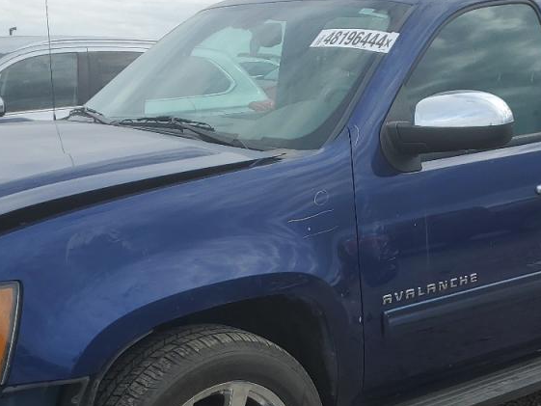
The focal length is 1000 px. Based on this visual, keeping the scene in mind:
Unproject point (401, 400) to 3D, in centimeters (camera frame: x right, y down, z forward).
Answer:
(47, 71, 351)

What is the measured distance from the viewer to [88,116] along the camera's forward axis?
4.15 meters

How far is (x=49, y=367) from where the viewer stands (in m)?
2.58

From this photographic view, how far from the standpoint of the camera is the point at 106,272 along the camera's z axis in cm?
269

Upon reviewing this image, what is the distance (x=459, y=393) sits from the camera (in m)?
3.59

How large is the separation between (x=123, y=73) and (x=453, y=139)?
5.96ft

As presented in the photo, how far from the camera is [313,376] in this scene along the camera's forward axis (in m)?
3.26

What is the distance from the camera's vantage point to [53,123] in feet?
13.0

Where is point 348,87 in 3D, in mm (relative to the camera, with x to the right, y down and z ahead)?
(263, -387, 3374)

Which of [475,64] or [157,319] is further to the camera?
[475,64]

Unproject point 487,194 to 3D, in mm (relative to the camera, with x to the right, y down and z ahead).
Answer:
(762, -30, 3488)

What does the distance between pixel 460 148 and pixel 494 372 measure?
105cm

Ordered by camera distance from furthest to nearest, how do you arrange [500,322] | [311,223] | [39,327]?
[500,322] > [311,223] > [39,327]

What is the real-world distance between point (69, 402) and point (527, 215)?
180 centimetres

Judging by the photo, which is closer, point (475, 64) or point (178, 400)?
point (178, 400)

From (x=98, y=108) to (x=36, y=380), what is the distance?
1834mm

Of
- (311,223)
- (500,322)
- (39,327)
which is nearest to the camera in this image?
(39,327)

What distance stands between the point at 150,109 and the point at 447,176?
1236 mm

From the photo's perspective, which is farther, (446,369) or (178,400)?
(446,369)

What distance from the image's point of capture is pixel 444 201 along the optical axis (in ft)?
11.0

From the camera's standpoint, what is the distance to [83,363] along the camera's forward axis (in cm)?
262

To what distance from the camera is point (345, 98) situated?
333 cm

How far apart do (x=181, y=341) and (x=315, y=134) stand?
0.84m
